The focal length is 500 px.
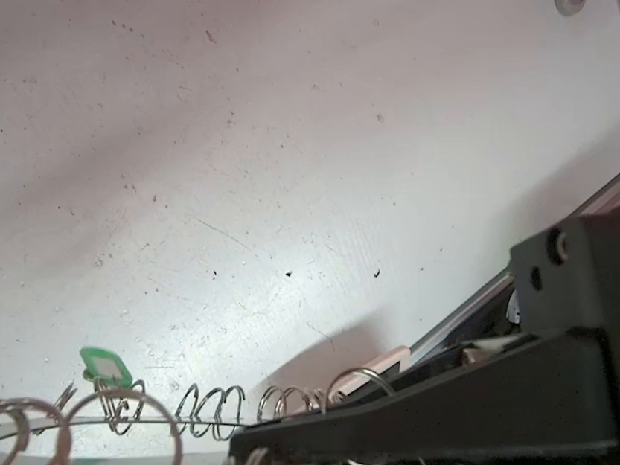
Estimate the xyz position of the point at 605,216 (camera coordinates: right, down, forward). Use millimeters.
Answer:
(59, -3, 104)

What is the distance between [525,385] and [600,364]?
14 millimetres

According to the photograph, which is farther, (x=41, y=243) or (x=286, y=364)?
(x=286, y=364)

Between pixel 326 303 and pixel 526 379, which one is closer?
pixel 526 379

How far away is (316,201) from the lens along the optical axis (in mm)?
402

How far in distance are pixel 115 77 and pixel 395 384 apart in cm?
27.6

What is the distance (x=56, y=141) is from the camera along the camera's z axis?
1.025ft

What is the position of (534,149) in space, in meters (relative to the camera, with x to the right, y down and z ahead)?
(0.217, -0.074, 0.507)

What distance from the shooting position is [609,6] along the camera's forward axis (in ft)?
1.772

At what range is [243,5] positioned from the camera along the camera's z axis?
1.189ft

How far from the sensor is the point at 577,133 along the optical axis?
21.01 inches

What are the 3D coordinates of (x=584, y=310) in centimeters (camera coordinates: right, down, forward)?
(5.5, 1.5, 10.5)

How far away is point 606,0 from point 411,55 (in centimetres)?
25.4

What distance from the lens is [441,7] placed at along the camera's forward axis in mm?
443

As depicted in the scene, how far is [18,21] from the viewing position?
0.299m

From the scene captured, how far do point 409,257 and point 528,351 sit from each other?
0.351 meters

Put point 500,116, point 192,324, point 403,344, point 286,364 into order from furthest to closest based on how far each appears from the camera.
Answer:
point 500,116
point 403,344
point 286,364
point 192,324

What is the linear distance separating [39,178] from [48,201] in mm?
15

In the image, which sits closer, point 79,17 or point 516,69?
point 79,17

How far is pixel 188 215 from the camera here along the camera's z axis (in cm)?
35.5

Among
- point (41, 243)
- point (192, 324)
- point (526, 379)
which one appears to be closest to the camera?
point (526, 379)

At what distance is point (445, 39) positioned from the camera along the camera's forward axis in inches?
17.63

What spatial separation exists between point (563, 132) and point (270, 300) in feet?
1.133
